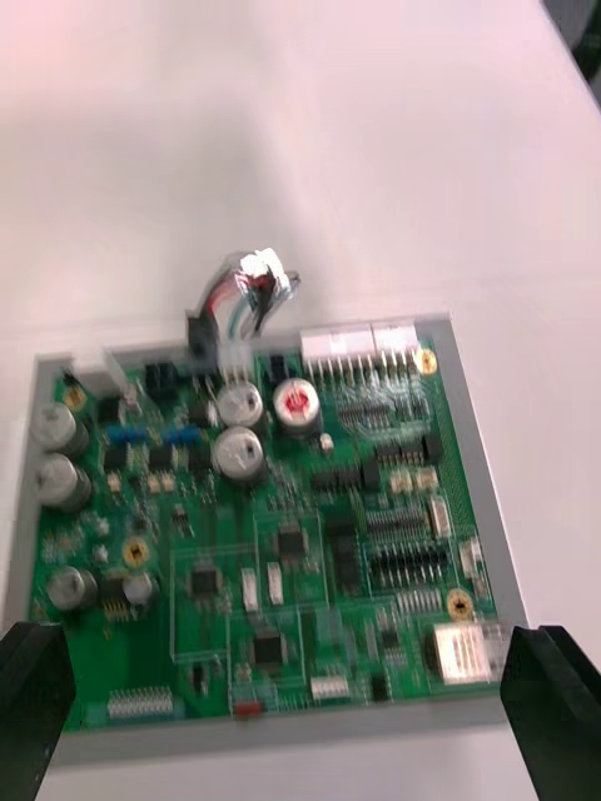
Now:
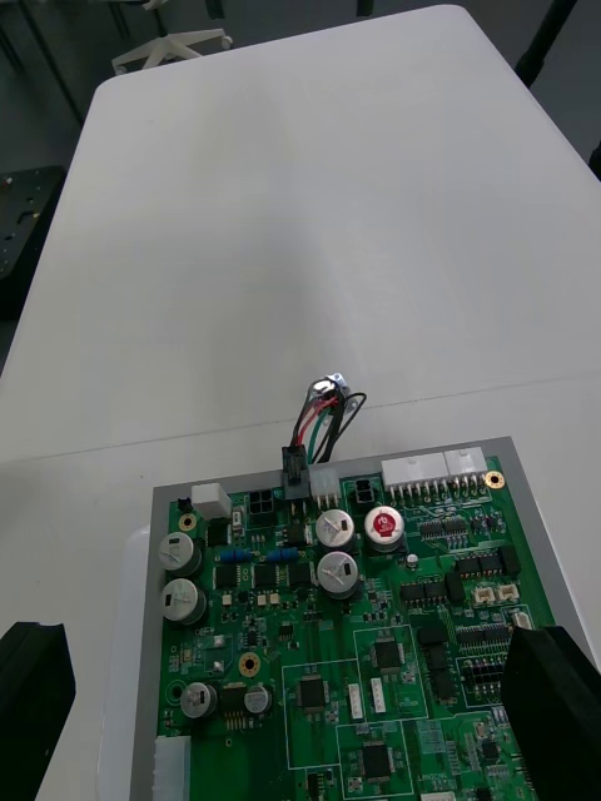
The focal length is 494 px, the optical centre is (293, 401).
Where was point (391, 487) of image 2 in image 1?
[309, 362]
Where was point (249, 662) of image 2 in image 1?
[137, 551]
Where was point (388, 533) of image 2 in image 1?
[301, 414]
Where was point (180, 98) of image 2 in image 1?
out of view
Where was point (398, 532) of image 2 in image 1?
[313, 413]
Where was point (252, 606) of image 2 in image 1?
[144, 492]
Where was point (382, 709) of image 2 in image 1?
[280, 599]
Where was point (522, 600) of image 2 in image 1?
[442, 488]
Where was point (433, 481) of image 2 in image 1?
[357, 356]
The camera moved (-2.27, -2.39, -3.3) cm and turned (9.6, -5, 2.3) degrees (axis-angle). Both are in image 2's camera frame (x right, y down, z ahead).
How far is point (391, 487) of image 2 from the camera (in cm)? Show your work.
Same point in image 1: (309, 362)
Lens distortion: small
With the camera's turn undone = (309, 362) rotated by (-9.6, 5, -2.3) degrees = (353, 444)
Parallax in y = 444 - 487 = -43 px
Pixels from centre = 444 - 401 = 43 px
Depth = (focal length · move down - pixels from centre · move ahead) / parallax = (494 · (-2.39) - 43 · (-3.3)) / (-43) = (-1180.66 - (-141.9)) / (-43) = -1038.76 / (-43) = 24.2 cm
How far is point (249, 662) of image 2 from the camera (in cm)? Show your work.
Same point in image 1: (137, 551)
Lens distortion: small
With the camera's turn undone = (137, 551) rotated by (-9.6, 5, -2.3) degrees = (182, 648)
Parallax in x = 182 - 249 = -67 px
Pixels from centre = 182 - 293 = -111 px
Depth = (focal length · move right - pixels from centre · move ahead) / parallax = (494 · (-2.27) - (-111) · (-3.3)) / (-67) = (-1121.38 - 366.3) / (-67) = -1487.68 / (-67) = 22.2 cm
